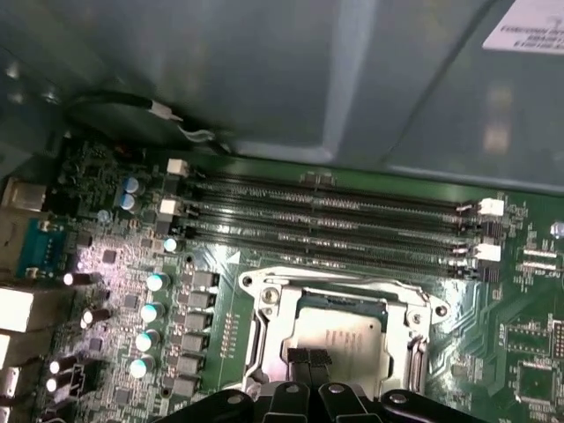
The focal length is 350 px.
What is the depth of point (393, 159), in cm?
15.8
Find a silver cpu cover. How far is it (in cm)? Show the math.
Location: (371, 322)
Opposite edges: (251, 330), (428, 334)
Apparent span = √((428 - 251)² + (334 - 330)²) = 177 px
Physical span ≈ 8.2 cm
Depth = focal length · physical span / apparent span = 350 · 8.2 / 177 = 16.2 cm
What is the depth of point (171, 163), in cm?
16.8
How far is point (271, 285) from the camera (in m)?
0.169
